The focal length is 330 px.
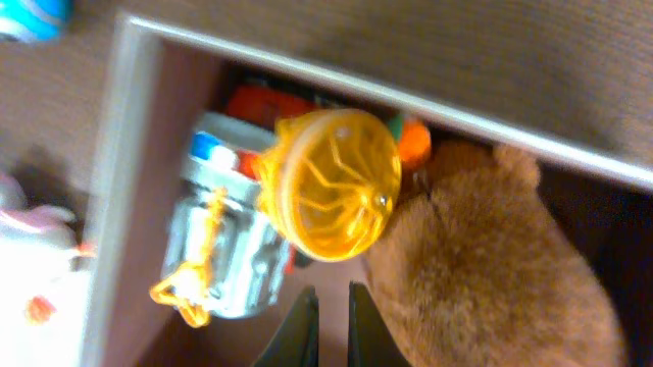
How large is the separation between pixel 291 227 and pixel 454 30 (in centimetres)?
12.9

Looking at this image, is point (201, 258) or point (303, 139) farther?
point (201, 258)

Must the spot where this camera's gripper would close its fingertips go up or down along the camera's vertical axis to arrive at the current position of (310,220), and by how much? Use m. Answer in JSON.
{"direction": "up", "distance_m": 0.022}

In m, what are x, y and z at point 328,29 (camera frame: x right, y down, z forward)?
(0.002, -0.083, 0.178)

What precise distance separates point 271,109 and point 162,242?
0.078m

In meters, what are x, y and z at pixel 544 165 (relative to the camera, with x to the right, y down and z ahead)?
(0.104, -0.008, 0.155)

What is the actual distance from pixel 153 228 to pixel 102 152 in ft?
0.429

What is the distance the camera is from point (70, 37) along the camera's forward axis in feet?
0.746

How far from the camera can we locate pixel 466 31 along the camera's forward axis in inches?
6.29

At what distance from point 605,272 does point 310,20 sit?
191 millimetres

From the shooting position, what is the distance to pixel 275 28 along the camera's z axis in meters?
0.186

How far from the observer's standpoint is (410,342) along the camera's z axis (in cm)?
11.2

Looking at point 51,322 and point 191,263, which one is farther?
point 51,322

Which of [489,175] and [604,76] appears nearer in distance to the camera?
[489,175]

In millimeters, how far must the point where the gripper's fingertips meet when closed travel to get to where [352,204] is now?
36

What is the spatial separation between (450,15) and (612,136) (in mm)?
93

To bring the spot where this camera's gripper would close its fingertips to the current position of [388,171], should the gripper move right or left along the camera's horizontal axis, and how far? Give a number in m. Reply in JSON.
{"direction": "right", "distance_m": 0.025}

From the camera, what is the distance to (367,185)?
0.119m

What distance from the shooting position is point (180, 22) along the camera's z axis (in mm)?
203

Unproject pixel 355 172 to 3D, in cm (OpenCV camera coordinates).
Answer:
(1.1, -0.3, 11.6)

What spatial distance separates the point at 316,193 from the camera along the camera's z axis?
10.9 centimetres

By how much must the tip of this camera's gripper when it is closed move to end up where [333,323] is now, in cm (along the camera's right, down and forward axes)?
(0.6, 5.0, 10.3)

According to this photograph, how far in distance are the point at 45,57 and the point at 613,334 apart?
0.346 metres

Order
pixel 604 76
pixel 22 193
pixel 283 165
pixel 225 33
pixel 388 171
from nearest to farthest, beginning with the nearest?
pixel 283 165 < pixel 388 171 < pixel 604 76 < pixel 225 33 < pixel 22 193

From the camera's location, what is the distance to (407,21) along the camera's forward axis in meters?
0.167

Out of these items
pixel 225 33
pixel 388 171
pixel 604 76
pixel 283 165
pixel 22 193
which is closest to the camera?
pixel 283 165

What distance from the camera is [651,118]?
14.4 cm
